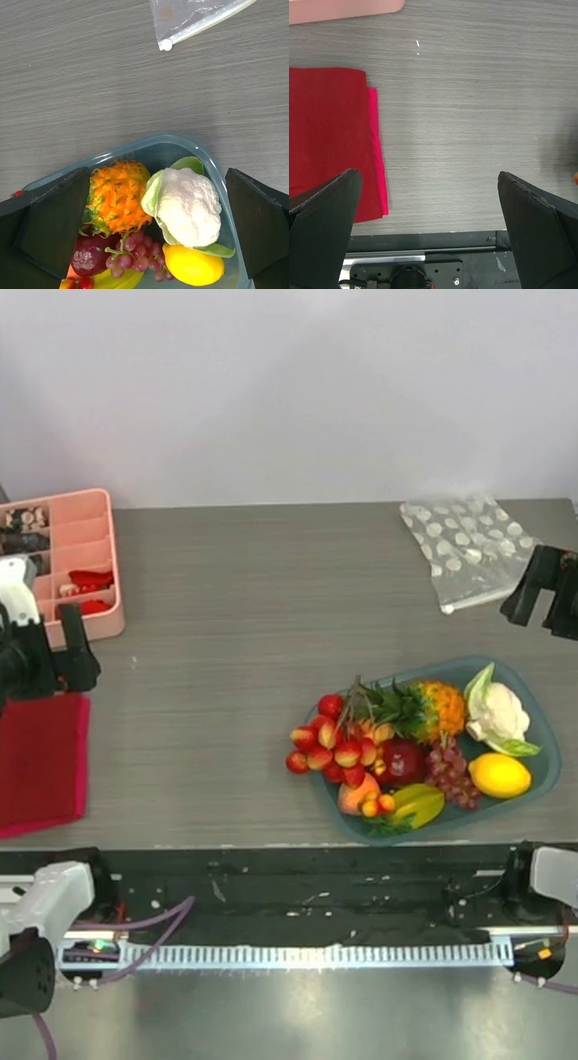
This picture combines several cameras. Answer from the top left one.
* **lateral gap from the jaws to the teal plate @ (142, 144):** 23 millimeters to the left.
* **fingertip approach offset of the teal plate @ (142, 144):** 124 millimeters.
